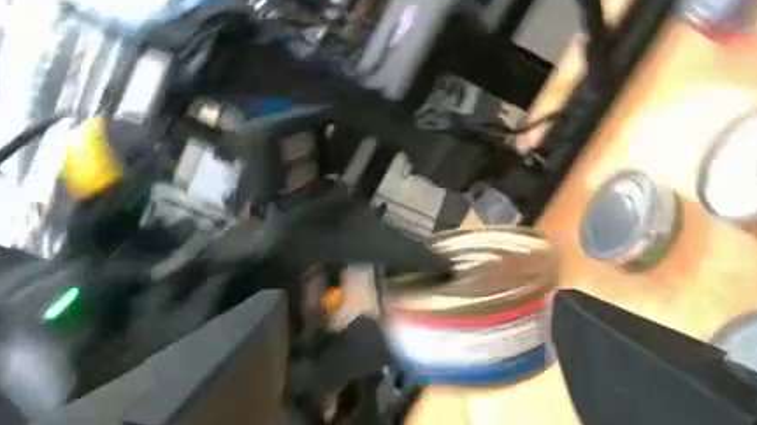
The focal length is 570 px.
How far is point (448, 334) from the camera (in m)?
0.229
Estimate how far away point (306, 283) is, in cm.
30.9
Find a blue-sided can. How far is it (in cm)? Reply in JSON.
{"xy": [468, 322], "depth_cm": 22.8}
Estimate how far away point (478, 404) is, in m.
0.619
